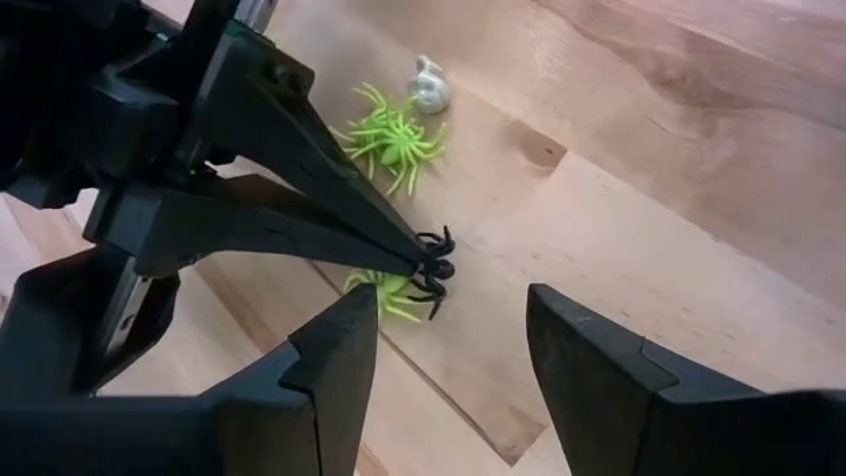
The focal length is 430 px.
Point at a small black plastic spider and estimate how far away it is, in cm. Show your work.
Position in the image: (436, 270)
Endpoints: (419, 270), (452, 275)
Apparent size = sqrt((452 - 419)**2 + (275 - 270)**2) = 33 px
Physical size ~ 1.1 cm
Depth = focal length * physical size / apparent size = 430 * 1.1 / 33 = 14.3 cm
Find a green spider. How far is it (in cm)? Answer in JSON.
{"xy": [389, 283], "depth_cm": 15.0}
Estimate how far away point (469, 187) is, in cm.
14.2
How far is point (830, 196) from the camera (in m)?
0.101
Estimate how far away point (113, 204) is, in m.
0.116
